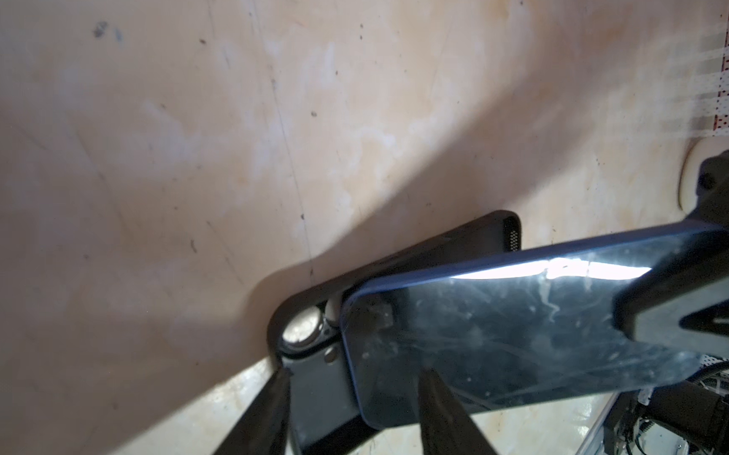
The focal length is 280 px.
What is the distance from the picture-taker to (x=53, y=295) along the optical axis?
2.78 inches

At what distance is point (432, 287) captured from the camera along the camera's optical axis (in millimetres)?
104

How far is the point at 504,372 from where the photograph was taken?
0.395 ft

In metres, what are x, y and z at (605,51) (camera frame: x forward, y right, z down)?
(0.210, 0.174, -0.120)

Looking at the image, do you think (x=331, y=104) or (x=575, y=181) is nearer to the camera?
(x=331, y=104)

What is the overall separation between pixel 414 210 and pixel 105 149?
111 mm

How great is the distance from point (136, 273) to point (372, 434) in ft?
0.38

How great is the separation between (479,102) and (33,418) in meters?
0.20

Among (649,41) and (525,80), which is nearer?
(525,80)

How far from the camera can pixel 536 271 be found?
106 mm

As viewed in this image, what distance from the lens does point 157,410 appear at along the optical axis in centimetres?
8.8

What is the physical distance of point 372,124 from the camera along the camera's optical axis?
0.373 ft

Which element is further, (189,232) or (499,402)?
(499,402)

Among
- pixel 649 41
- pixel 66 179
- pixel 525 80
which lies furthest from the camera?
pixel 649 41

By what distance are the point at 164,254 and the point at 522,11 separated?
0.20m

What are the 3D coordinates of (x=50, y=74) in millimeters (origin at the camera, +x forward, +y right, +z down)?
(64, -75, -34)

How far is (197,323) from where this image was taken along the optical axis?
9.1cm

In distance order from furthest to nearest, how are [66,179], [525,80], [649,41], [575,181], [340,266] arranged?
[649,41] > [575,181] > [525,80] > [340,266] > [66,179]

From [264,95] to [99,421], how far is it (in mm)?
104

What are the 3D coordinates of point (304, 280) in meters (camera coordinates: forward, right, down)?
(0.109, -0.023, 0.019)

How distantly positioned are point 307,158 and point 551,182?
0.17m

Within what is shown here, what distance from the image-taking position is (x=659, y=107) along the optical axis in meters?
0.29

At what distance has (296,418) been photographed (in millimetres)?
113
